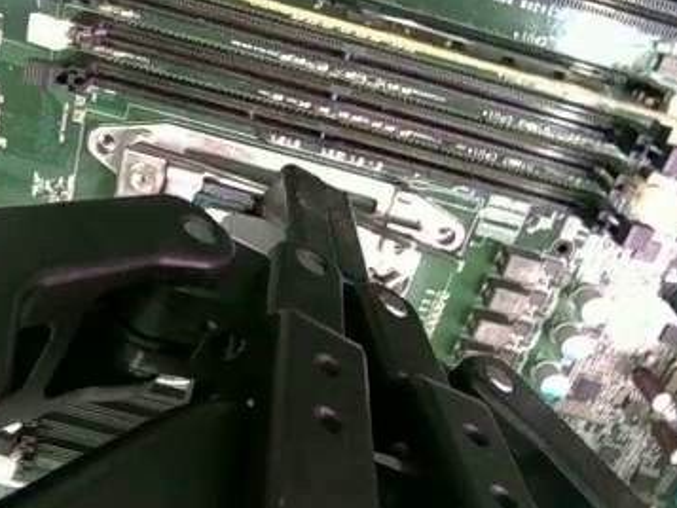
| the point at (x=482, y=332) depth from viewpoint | 8.5 inches |
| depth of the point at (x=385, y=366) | 4.4 inches |
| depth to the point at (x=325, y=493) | 2.9 inches |
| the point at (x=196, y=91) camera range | 7.2 inches |
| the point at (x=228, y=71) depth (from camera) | 7.2 inches |
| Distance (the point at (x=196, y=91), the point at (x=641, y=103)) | 4.2 inches |
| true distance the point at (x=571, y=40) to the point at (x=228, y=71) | 3.3 inches |
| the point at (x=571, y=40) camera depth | 7.4 inches |
